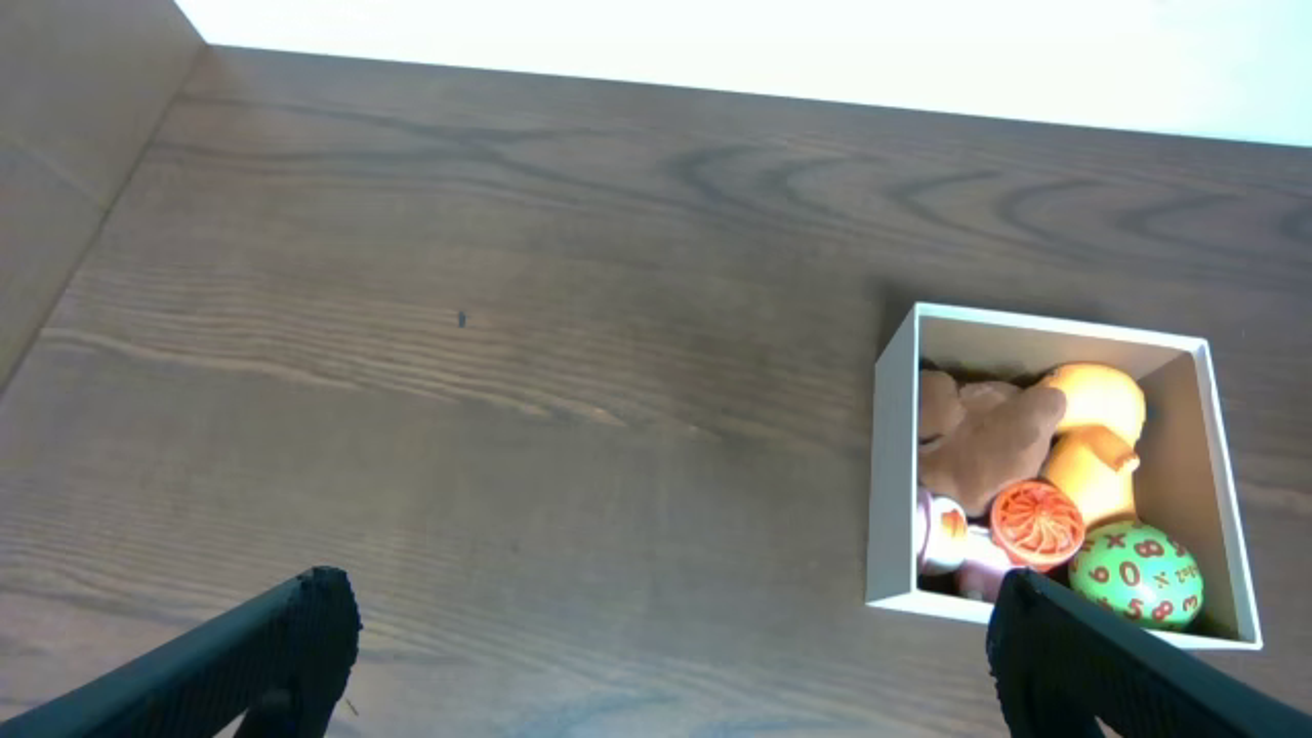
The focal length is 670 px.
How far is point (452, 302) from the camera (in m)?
0.56
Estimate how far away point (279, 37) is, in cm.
66.7
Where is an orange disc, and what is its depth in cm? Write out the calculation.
Location: (1036, 519)
Edges: (1007, 554), (1065, 496)
Span in pixels = sqrt((1065 - 1007)^2 + (554 - 496)^2) = 82 px
Actual span ≈ 5.1 cm
Depth = focal length * actual span / span in pixels = 670 * 5.1 / 82 = 41.7 cm
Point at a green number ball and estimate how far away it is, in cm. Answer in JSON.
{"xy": [1136, 572], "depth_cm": 37.2}
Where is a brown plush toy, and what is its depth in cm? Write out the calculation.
Location: (987, 429)
Edges: (975, 516), (994, 382)
Span in pixels = sqrt((994 - 975)^2 + (516 - 382)^2) = 135 px
Actual span ≈ 8.8 cm
Depth = focal length * actual span / span in pixels = 670 * 8.8 / 135 = 43.7 cm
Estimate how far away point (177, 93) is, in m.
0.67
